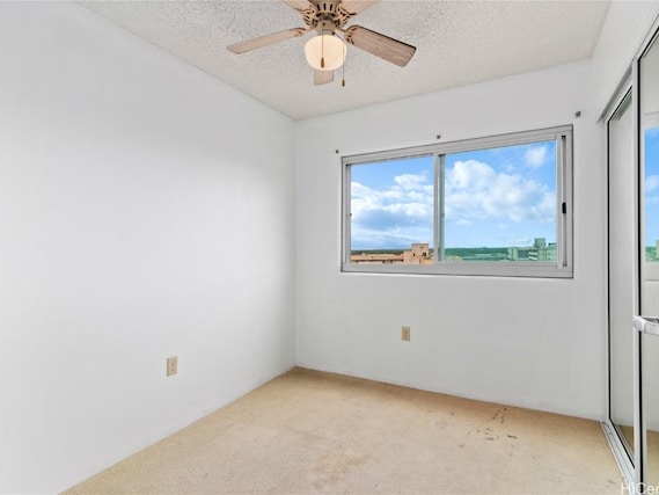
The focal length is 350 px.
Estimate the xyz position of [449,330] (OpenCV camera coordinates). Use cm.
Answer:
(94, 65, 267)

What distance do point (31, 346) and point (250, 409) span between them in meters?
1.36

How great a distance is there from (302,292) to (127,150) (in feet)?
6.17

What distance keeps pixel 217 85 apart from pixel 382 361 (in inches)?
98.6

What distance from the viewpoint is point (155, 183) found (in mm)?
2153

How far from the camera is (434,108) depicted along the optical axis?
8.99 ft

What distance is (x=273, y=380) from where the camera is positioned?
3.03m

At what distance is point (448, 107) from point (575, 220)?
1.23 meters

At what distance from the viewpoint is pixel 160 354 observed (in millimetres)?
2175

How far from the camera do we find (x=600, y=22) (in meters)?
1.84

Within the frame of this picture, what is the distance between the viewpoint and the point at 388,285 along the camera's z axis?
2.95 meters

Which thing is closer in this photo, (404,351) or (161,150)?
(161,150)

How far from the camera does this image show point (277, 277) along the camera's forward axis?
3.15 metres

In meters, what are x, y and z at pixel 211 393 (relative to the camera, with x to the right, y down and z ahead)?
(-0.82, 1.02, 2.49)

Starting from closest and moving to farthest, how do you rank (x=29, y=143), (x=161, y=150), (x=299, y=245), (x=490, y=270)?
(x=29, y=143) < (x=161, y=150) < (x=490, y=270) < (x=299, y=245)

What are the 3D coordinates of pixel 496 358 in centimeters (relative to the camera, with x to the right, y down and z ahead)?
(122, 81, 250)

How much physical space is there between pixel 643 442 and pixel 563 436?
67cm

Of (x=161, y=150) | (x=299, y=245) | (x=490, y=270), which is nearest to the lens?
(x=161, y=150)

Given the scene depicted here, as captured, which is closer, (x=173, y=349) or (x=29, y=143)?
(x=29, y=143)

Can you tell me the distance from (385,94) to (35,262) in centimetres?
247

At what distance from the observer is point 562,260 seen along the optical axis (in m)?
2.36

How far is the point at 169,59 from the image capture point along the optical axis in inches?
88.0

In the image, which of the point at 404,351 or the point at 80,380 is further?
the point at 404,351
